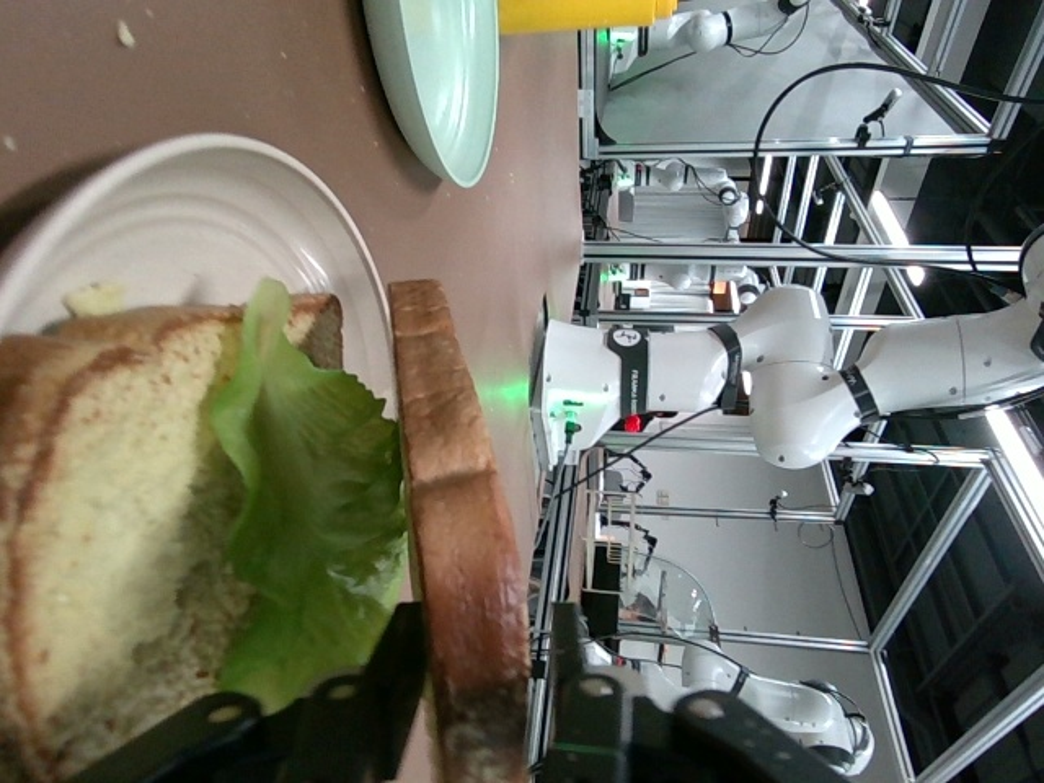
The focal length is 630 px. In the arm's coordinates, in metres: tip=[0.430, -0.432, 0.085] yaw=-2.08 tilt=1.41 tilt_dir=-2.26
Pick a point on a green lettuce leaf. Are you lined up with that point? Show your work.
Green lettuce leaf: at (317, 539)
Where the gripper would land if lowered straight down: (268, 617)
Error right in the image ≈ 0.013 m
Error up in the image ≈ 0.018 m
Image right, in the arm's axes = (cos(yaw), sin(yaw)) = (cos(-2.08), sin(-2.08)) = (-0.487, -0.873)
Image up, in the arm's axes = (-sin(yaw), cos(yaw)) = (0.873, -0.487)
Move = error right × image right + error up × image up = 0.013 × (-0.487, -0.873) + 0.018 × (0.873, -0.487) = (0.009, -0.020) m
New position = tip + move = (0.430, -0.432) + (0.009, -0.020) = (0.439, -0.452) m
Length of the move = √(0.009² + (-0.020)²) = 0.022 m
Lined up (within 0.02 m)? 0.022 ≥ 0.02, so no
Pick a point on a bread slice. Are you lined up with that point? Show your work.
Bread slice: at (468, 578)
Where the gripper would land if lowered straight down: (268, 617)
Error right in the image ≈ -0.042 m, ignoring height (the point only appears right of the landing spot because of the viewpoint)
Error up in the image ≈ 0.043 m
Image right, in the arm's axes = (cos(yaw), sin(yaw)) = (cos(-2.08), sin(-2.08)) = (-0.487, -0.873)
Image up, in the arm's axes = (-sin(yaw), cos(yaw)) = (0.873, -0.487)
Move = error right × image right + error up × image up = -0.042 × (-0.487, -0.873) + 0.043 × (0.873, -0.487) = (0.058, 0.016) m
New position = tip + move = (0.430, -0.432) + (0.058, 0.016) = (0.488, -0.416) m
Length of the move = √(0.058² + 0.016²) = 0.060 m
Lined up (within 0.02 m)? 0.060 ≥ 0.02, so no
